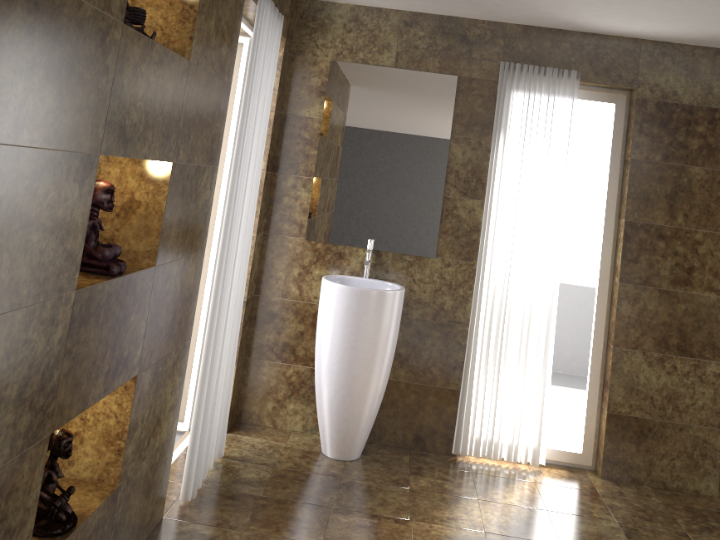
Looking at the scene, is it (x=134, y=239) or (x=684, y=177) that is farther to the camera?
(x=684, y=177)

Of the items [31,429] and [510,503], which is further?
[510,503]

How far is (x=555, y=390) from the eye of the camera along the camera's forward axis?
622 cm

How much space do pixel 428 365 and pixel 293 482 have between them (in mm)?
1011

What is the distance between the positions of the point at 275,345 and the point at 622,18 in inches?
105

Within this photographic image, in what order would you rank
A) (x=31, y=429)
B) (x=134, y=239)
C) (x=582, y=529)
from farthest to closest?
(x=582, y=529), (x=134, y=239), (x=31, y=429)

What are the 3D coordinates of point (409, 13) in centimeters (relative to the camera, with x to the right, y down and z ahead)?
(30, -151, 409)

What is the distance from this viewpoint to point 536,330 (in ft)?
13.9

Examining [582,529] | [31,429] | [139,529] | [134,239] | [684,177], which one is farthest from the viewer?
[684,177]

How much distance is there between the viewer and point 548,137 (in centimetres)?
409

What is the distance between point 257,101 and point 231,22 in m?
0.54

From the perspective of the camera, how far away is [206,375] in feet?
10.8

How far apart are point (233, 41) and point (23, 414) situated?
1710 mm

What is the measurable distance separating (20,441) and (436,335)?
2.75 m

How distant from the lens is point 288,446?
4174 mm

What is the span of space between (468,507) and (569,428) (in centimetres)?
178

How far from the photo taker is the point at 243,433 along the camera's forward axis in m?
4.27

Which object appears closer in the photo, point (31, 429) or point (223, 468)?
point (31, 429)

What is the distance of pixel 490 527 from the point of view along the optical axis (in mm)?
3554

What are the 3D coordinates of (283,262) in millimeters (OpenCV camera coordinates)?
(-446, -52, 4313)

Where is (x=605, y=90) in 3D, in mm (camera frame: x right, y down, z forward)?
(1488, -1057, 4185)

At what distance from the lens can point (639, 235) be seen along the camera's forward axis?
4.15 m

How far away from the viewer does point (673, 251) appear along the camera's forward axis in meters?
4.15
